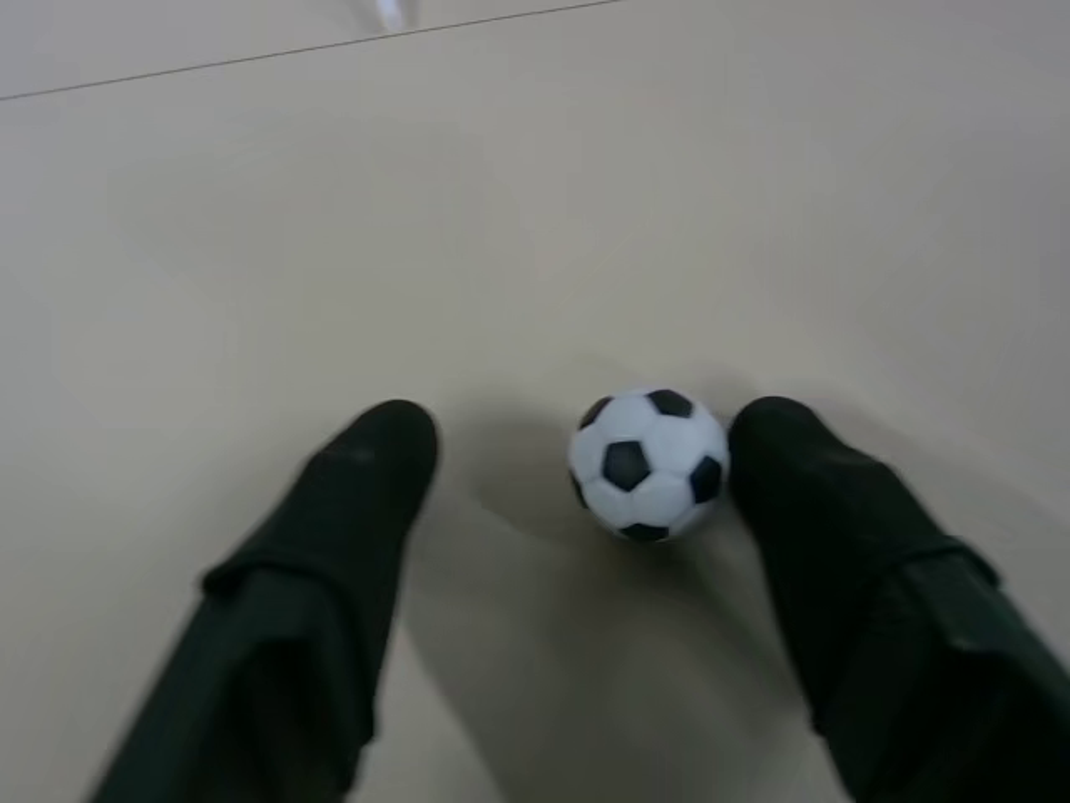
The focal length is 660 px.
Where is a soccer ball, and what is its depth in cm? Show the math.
Location: (647, 452)
Edges: (569, 465), (728, 465)
Size in pixels = 728 - 569 = 159 px
Physical size: about 2.2 cm
Distance = focal length * physical size / size in pixels = 660 * 2.2 / 159 = 9.1 cm
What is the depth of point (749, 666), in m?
0.088
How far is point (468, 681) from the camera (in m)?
0.091
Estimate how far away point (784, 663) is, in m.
0.087
